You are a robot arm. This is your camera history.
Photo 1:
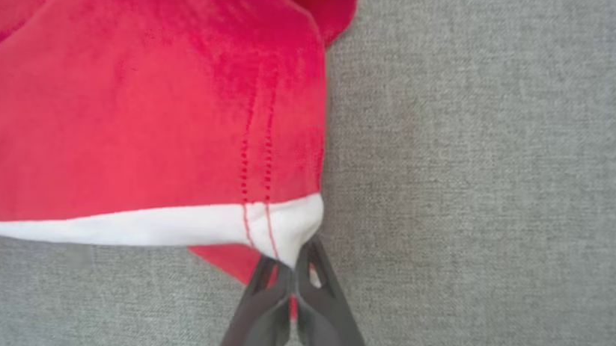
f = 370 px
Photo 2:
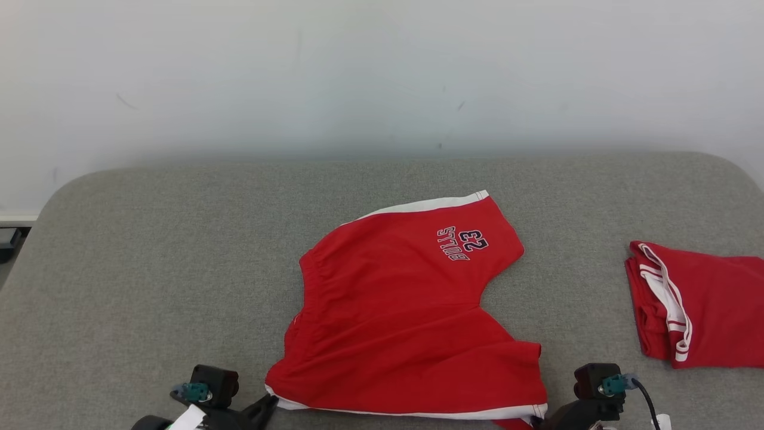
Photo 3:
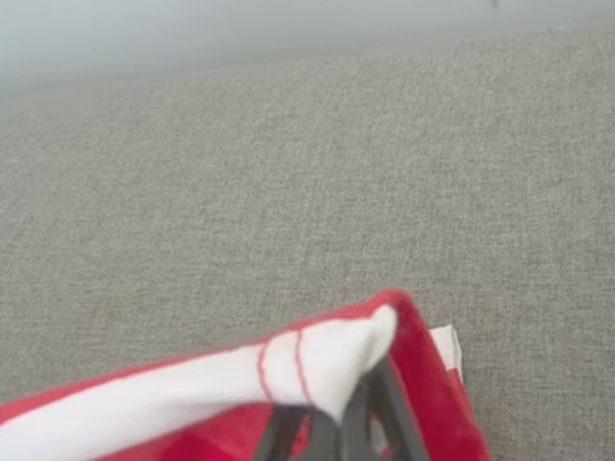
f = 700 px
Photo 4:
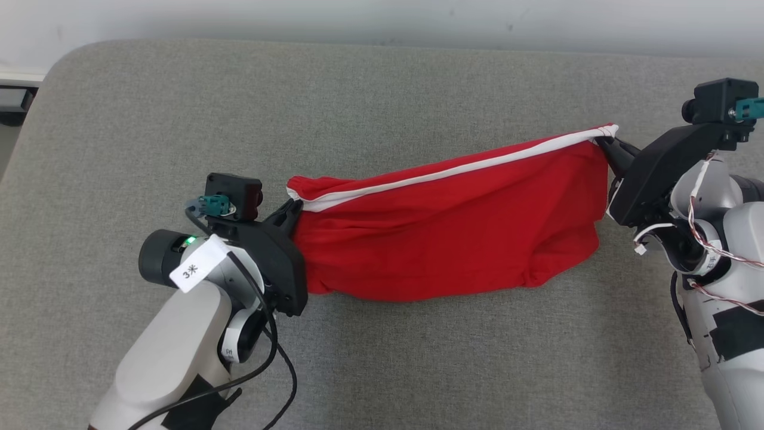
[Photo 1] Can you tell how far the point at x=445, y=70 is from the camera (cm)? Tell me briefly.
11.1 cm, roughly.

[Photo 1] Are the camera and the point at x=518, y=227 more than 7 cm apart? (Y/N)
Y

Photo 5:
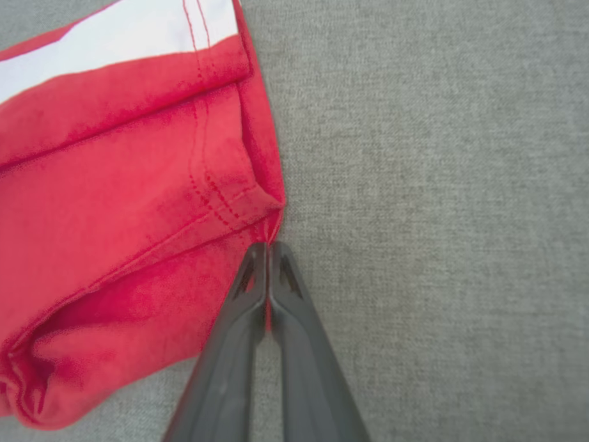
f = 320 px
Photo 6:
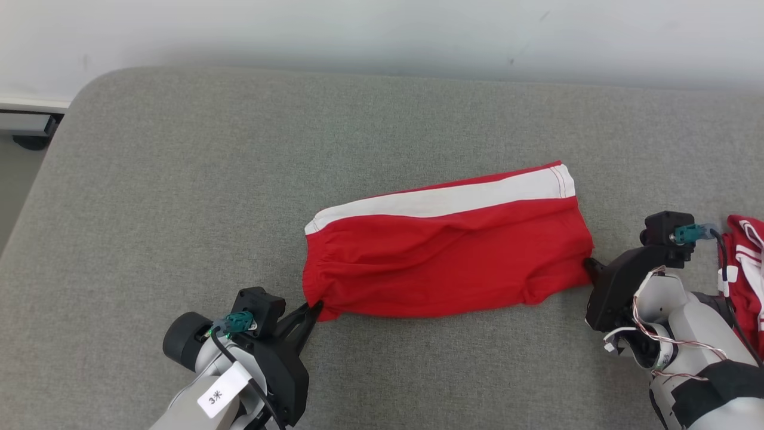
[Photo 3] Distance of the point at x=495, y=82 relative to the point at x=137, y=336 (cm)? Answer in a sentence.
It comes to 16.4 cm.

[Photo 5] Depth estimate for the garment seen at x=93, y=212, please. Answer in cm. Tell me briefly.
10.8 cm from the camera.

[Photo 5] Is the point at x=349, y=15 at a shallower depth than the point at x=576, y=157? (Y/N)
N

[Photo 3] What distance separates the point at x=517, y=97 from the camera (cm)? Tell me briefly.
About 26.1 cm.

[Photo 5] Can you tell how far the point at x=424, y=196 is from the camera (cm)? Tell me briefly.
Depth: 10.0 cm.

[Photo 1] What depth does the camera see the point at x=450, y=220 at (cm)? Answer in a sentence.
It's 10.6 cm away.

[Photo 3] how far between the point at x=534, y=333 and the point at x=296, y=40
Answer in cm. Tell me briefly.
Looks like 34.2 cm.

